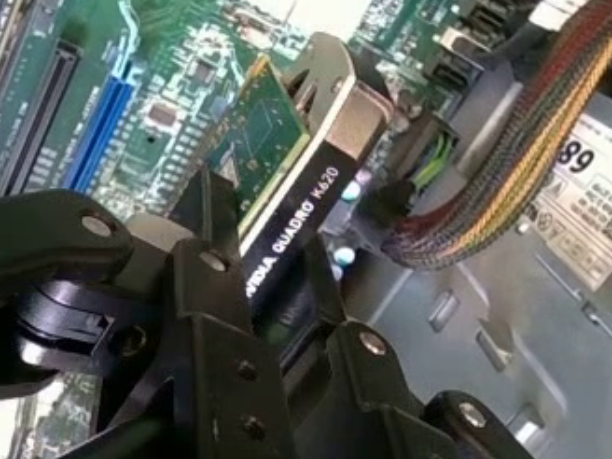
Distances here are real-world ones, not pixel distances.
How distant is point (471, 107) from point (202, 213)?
0.556 feet

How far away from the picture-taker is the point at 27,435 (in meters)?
0.28

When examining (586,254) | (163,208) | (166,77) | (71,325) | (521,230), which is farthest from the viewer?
(163,208)

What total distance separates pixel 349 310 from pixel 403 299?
0.103ft

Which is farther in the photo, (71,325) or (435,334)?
(435,334)

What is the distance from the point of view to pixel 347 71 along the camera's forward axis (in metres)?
0.13

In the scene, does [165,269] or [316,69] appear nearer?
[165,269]

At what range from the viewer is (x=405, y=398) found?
4.54 inches

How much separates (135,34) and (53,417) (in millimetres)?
154

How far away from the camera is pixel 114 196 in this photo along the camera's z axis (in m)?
0.28

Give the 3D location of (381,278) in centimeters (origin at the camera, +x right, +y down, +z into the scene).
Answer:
(2.9, 1.9, 29.2)

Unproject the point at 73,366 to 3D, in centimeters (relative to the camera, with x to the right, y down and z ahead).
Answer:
(-3.4, 2.0, 10.5)

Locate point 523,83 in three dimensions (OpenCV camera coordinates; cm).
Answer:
(7.1, -4.8, 25.6)

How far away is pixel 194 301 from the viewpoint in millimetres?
102

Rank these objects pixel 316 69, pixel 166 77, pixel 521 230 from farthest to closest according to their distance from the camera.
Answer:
pixel 166 77
pixel 521 230
pixel 316 69

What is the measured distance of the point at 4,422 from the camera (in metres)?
0.27

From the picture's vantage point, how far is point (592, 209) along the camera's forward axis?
0.719 feet

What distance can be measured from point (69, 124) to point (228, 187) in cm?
14.0

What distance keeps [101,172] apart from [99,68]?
0.128 feet

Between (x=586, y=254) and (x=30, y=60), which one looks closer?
(x=586, y=254)

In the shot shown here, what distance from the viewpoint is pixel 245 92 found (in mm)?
165

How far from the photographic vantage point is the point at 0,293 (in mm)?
88
